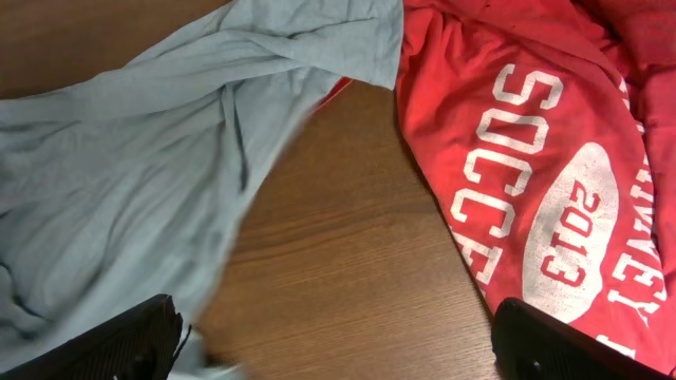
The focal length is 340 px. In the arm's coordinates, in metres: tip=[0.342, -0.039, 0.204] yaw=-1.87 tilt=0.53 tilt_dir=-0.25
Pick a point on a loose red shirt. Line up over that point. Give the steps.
Loose red shirt: pixel (528, 158)
Spot straight below the gripper: (343, 252)
Gap right in the image ≈ 0.144 m
Gap up in the image ≈ 0.077 m
Image right, in the arm's axes = (cos(yaw), sin(yaw)) = (cos(-1.87), sin(-1.87)) = (-0.295, -0.956)
Image up, in the arm's axes = (-sin(yaw), cos(yaw)) = (0.956, -0.295)
Move = gap right · image right + gap up · image up = 0.144 · (-0.295, -0.956) + 0.077 · (0.956, -0.295) = (0.031, -0.160) m
Target = tip + move = (0.342, -0.039) + (0.031, -0.160) = (0.373, -0.199) m
Distance to move = √(0.031² + (-0.160)²) = 0.163 m
Already lined up (within 0.02 m)? 0.163 ≥ 0.02, so no
